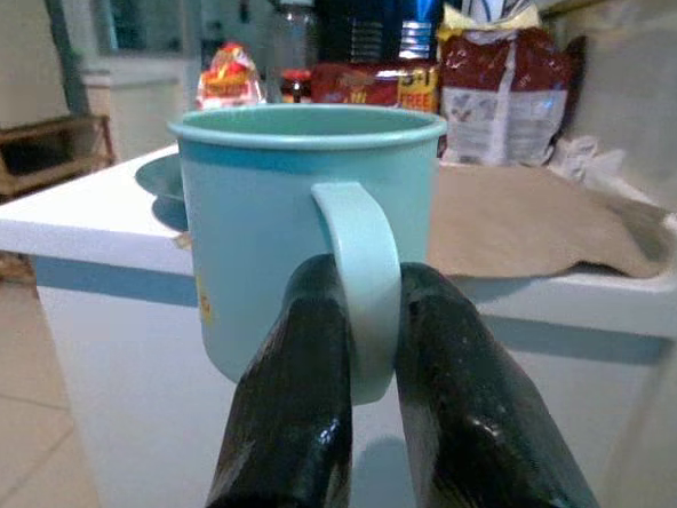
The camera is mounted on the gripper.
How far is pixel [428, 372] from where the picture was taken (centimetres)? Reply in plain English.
The estimated depth of pixel [428, 372] from the camera is 6.5 cm.
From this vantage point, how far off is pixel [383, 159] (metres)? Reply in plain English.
Along the camera's viewing axis, pixel [383, 159] is 0.112 m out.
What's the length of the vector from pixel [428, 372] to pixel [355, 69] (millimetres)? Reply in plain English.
The vector from pixel [428, 372] to pixel [355, 69] has a length of 638 mm.
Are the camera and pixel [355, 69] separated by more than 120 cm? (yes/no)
no
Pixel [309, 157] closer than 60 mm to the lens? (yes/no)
no
